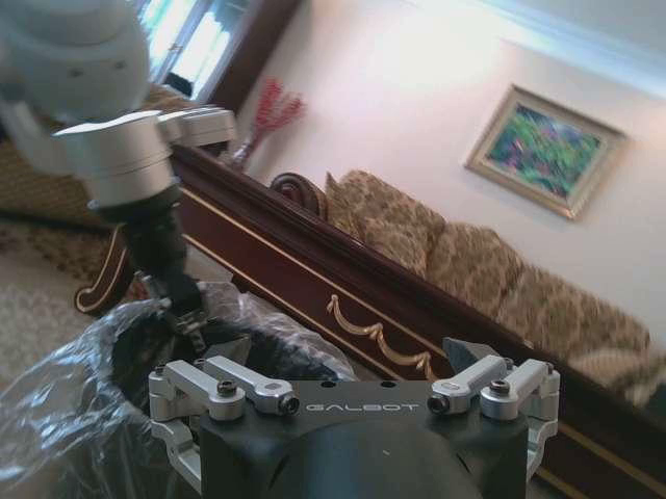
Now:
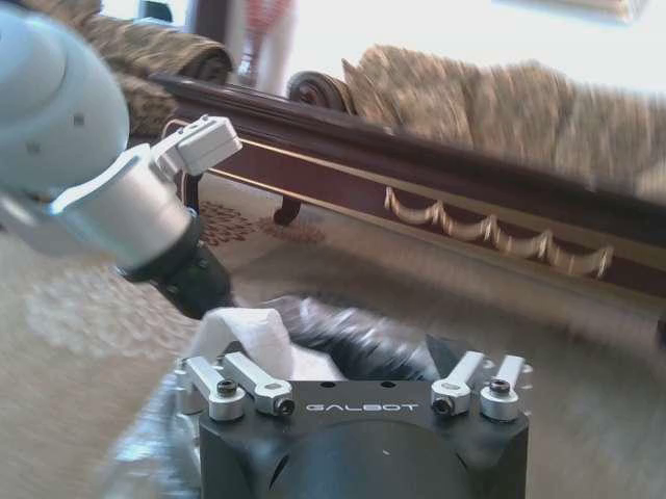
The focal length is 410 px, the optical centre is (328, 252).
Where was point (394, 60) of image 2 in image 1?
[373, 189]
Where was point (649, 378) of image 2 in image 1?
out of view
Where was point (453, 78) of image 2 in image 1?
[421, 223]
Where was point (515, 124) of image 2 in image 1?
[467, 280]
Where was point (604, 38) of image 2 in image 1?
[551, 233]
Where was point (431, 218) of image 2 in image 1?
[369, 334]
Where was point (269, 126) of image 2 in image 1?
[240, 201]
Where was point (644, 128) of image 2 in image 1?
[575, 319]
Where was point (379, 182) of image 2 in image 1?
[329, 284]
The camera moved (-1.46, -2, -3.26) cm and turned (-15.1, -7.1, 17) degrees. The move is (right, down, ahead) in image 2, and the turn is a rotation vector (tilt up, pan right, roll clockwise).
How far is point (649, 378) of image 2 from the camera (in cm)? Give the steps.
In image 1: out of view, so can't triangulate
Depth ≈ 118.6 cm
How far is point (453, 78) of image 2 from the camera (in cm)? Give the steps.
In image 1: (421, 223)
Lens distortion: small
Without the rotation = (421, 223) rotated by (15.1, 7.1, -17) degrees = (453, 70)
Shift in y = 70 − 78 = -8 px, too small to triangulate
Depth ≈ 237.4 cm
